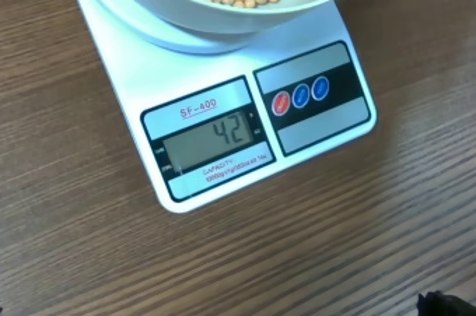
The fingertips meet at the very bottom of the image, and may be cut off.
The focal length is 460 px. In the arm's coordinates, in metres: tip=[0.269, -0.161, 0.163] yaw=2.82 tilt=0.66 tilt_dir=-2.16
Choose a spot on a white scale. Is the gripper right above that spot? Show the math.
White scale: pixel (238, 111)
Going straight down, the gripper lands at: (155, 264)
Gap right in the picture ~ 0.044 m
Gap up in the picture ~ 0.089 m
Picture right, in the arm's axes = (cos(yaw), sin(yaw)) = (cos(2.82), sin(2.82)) = (-0.949, 0.316)
Picture up, in the arm's axes = (-sin(yaw), cos(yaw)) = (-0.316, -0.949)
Move = gap right * picture right + gap up * picture up = 0.044 * (-0.949, 0.316) + 0.089 * (-0.316, -0.949) = (-0.070, -0.071) m
Goal = tip + move = (0.269, -0.161) + (-0.070, -0.071) = (0.199, -0.232) m
Distance to move = sqrt((-0.070)**2 + (-0.071)**2) = 0.100 m
Lined up (within 0.02 m)? 0.100 >= 0.02, so no
